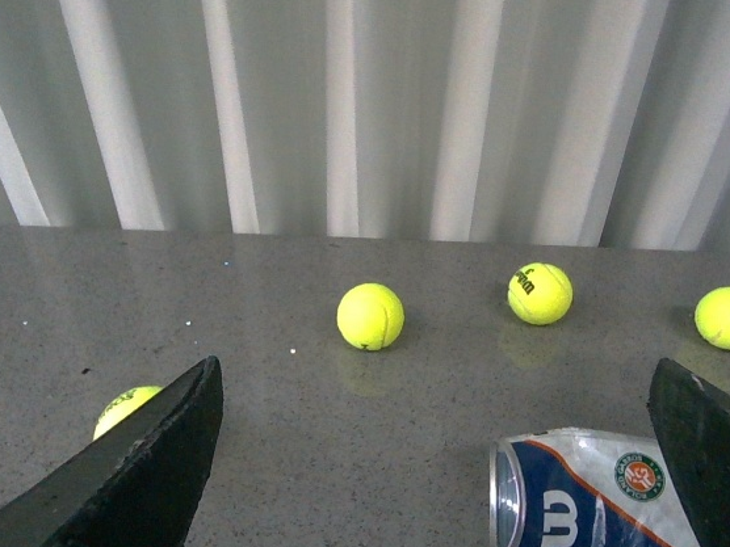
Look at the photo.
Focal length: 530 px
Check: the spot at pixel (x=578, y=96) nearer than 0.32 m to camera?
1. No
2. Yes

1

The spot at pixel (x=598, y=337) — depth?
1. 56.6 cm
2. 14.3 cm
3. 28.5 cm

1

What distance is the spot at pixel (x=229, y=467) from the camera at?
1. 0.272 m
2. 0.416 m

2

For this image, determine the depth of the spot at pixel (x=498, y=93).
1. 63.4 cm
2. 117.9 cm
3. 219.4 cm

1

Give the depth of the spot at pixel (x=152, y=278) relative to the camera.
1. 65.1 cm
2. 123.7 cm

1

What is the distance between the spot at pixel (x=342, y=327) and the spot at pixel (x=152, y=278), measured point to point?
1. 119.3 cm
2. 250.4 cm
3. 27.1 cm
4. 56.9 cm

3

